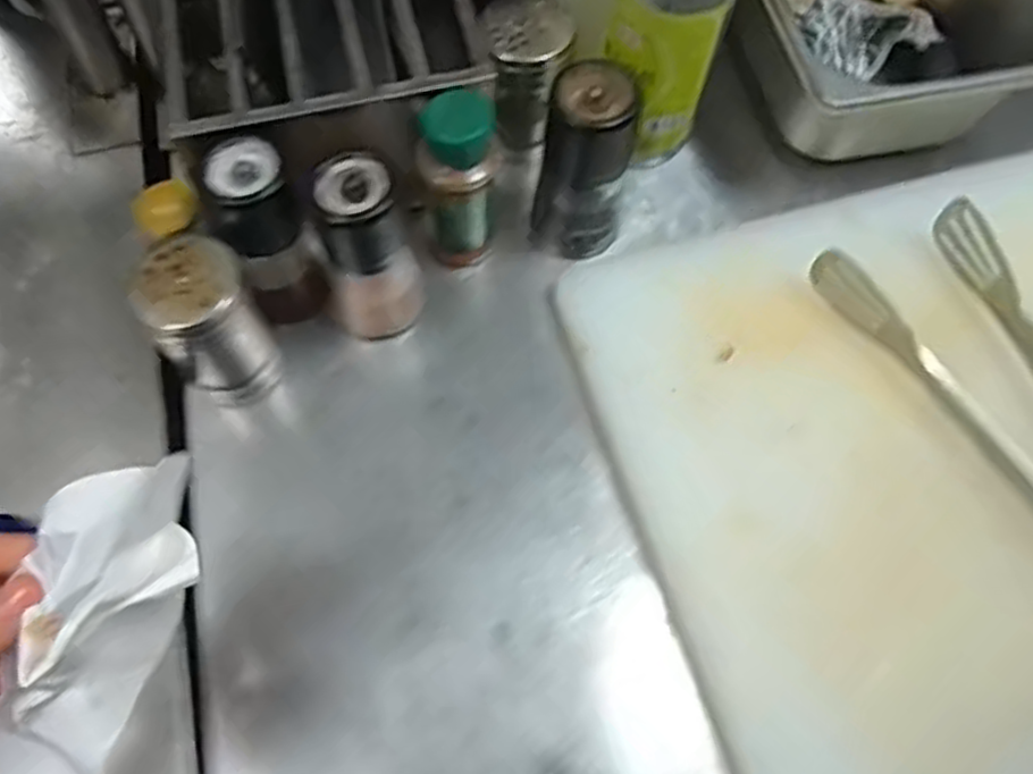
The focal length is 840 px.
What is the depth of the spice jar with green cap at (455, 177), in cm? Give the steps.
Edges: (453, 88), (458, 268)
Actual size: about 11.3 cm
Apparent size = sqrt((458 - 453)^2 + (268 - 88)^2) = 180 px
Depth = focal length * actual size / apparent size = 840 * 11.3 / 180 = 52.7 cm
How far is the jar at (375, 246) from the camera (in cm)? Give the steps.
Edges: (348, 152), (385, 339)
Actual size: about 11.4 cm
Apparent size = sqrt((385 - 348)^2 + (339 - 152)^2) = 191 px
Depth = focal length * actual size / apparent size = 840 * 11.4 / 191 = 50.1 cm
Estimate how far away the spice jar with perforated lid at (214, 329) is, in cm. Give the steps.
Edges: (163, 241), (244, 403)
Actual size: about 10.8 cm
Apparent size = sqrt((244 - 163)^2 + (403 - 241)^2) = 181 px
Depth = focal length * actual size / apparent size = 840 * 10.8 / 181 = 50.1 cm
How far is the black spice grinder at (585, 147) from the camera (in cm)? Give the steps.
Edges: (603, 58), (570, 259)
Actual size: about 12.5 cm
Apparent size = sqrt((603 - 570)^2 + (259 - 58)^2) = 204 px
Depth = focal length * actual size / apparent size = 840 * 12.5 / 204 = 51.5 cm
